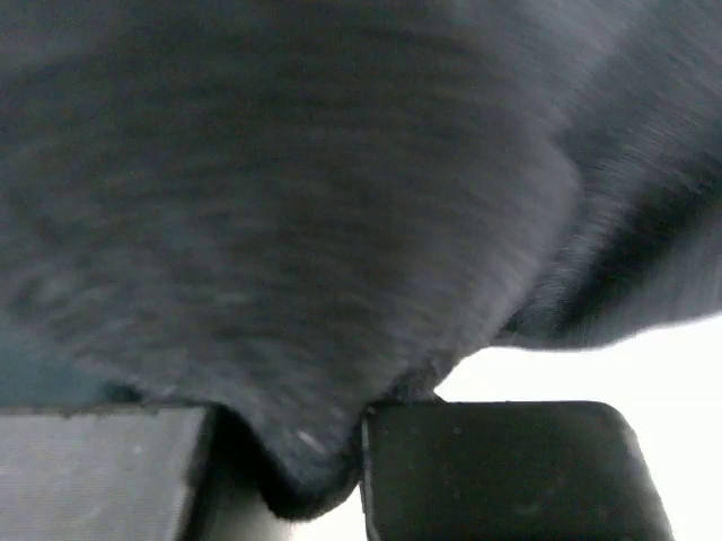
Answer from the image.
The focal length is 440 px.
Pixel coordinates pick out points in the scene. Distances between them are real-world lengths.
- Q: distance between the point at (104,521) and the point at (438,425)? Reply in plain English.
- Looks like 24 mm.
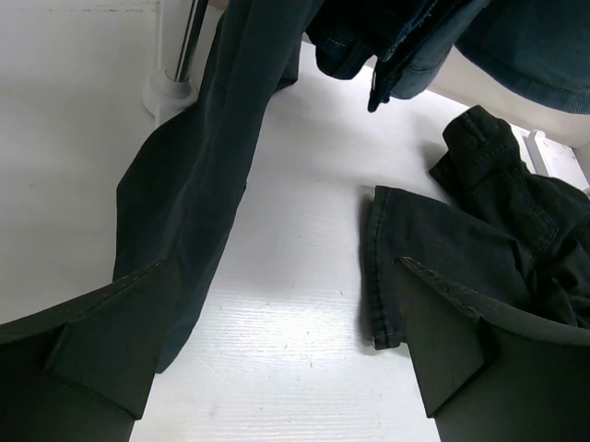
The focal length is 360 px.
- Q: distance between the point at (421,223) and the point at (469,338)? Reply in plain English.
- Looks like 393 mm.
